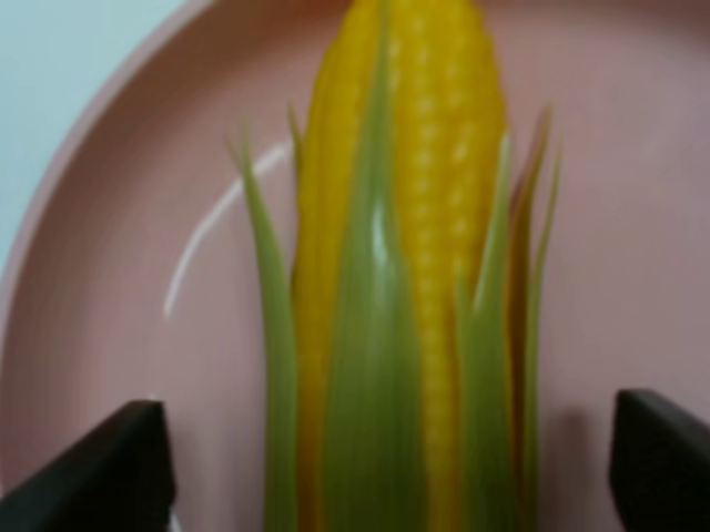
Input: Camera-to-corn at (422, 278) range? Reply in plain English.
Output: The depth of the corn at (422, 278) is 113 mm.
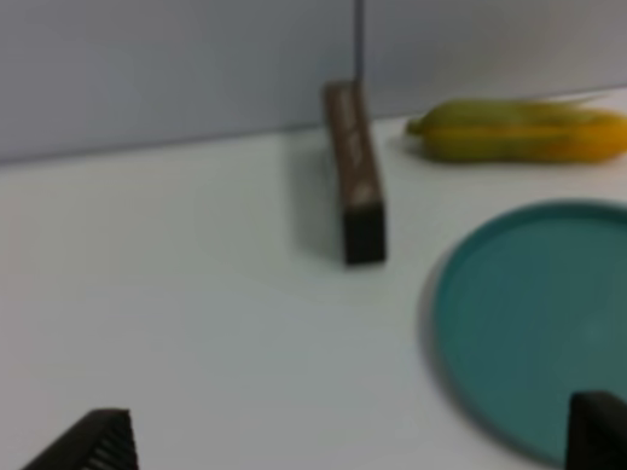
Input: Camera-to-point at (443, 462) range? Reply in plain English.
Output: The depth of the point at (443, 462) is 432 mm.
